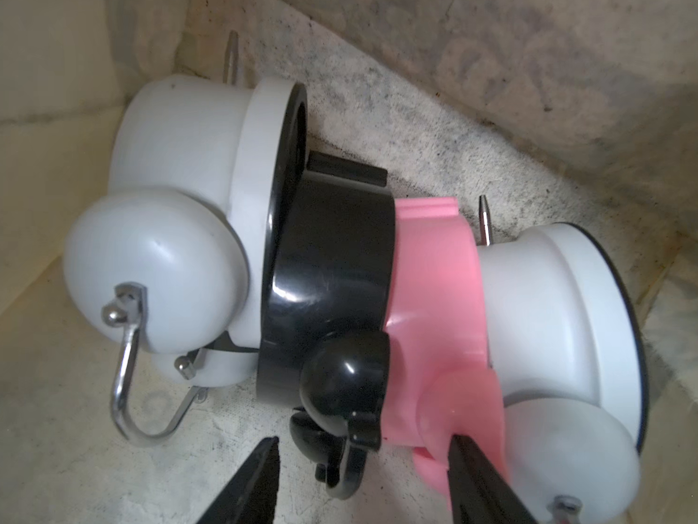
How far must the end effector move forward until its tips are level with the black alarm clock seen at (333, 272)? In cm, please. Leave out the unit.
3.0
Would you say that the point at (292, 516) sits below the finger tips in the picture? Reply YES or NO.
YES
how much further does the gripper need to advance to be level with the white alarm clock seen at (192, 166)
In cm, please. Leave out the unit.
4.1
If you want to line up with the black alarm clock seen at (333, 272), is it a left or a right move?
left
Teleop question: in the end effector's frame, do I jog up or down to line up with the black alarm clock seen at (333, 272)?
up
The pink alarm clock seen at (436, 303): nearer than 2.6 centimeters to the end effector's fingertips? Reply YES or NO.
NO
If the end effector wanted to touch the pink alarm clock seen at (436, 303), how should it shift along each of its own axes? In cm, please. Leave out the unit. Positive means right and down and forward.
[2.3, -2.8, 3.1]
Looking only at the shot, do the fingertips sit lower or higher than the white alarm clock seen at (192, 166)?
lower
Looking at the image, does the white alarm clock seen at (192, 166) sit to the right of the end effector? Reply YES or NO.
NO
